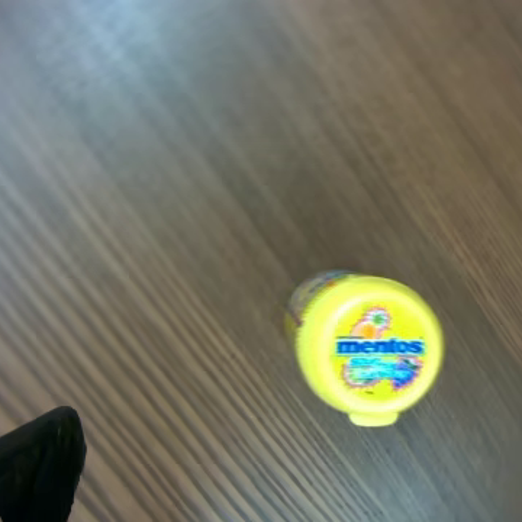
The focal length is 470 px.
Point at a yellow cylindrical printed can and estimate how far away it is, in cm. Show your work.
Location: (361, 324)
Edge pixels: (312, 389), (410, 290)
Size in the image = sqrt((410 - 312)^2 + (389 - 290)^2) = 139 px
Actual size: about 5.4 cm
Depth = focal length * actual size / size in the image = 470 * 5.4 / 139 = 18.3 cm
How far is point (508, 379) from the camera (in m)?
0.29
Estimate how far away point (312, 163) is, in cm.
26.9
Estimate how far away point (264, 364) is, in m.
0.27
